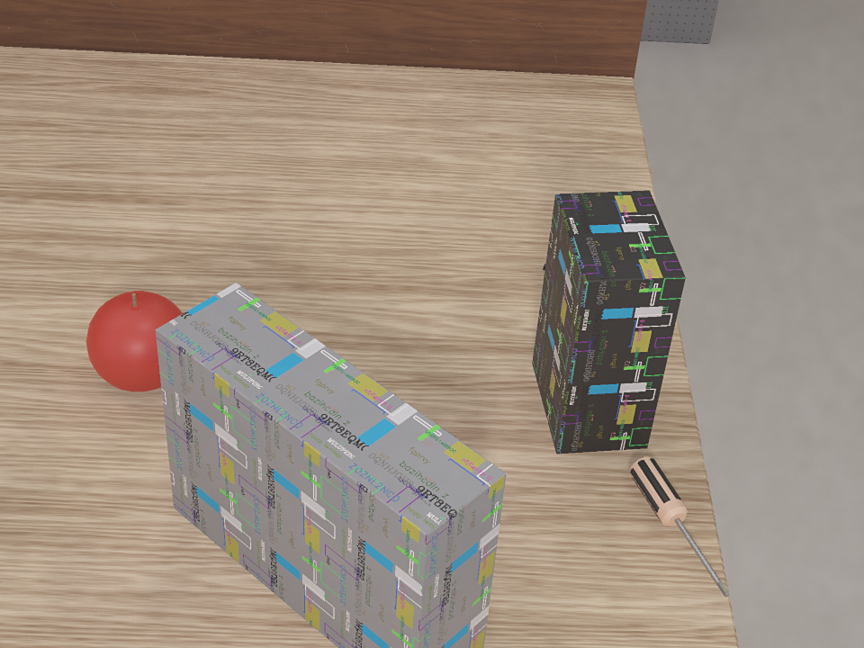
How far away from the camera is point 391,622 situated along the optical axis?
2.612 ft

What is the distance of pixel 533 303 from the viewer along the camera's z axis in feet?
3.645

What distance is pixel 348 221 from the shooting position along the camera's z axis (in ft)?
3.859

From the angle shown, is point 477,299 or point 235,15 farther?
point 235,15

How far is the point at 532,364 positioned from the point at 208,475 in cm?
28.8

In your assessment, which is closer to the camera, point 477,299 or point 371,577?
point 371,577

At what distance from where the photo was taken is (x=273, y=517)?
839 mm

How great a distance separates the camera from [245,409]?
79.9cm

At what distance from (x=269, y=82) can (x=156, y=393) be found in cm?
42.0

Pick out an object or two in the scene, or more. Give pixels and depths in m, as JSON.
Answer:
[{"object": "box", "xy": [326, 481], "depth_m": 0.772}]

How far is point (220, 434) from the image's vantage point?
32.91 inches

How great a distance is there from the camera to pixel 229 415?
0.815m

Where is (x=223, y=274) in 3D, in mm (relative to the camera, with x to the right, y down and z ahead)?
(-164, -39, 1117)

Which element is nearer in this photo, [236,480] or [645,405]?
[236,480]

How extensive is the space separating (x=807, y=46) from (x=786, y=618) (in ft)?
5.078

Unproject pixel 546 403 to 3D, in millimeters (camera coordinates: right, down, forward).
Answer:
(82, 57, 1014)

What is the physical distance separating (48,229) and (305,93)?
0.957 feet

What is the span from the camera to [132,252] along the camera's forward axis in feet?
3.713
